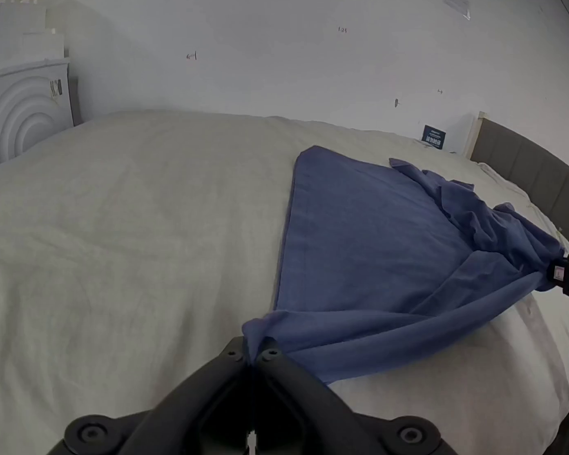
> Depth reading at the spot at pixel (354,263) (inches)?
8.7
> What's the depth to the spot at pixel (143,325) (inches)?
5.1
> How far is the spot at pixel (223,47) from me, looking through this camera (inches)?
30.8
